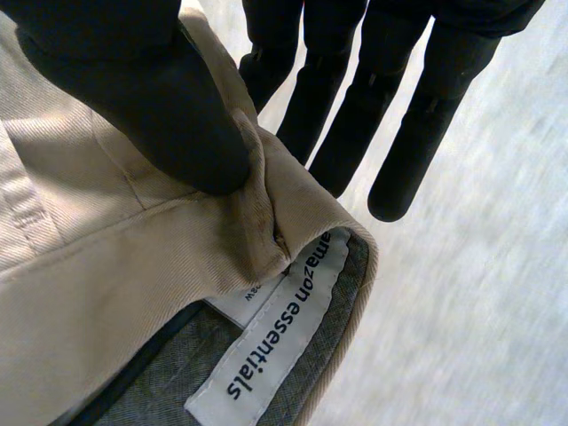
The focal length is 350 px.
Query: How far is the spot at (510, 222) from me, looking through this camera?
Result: Maybe 0.641 m.
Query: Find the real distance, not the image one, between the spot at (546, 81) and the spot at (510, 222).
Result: Just about 0.288 m.
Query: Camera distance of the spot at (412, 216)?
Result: Approximately 0.660 m.
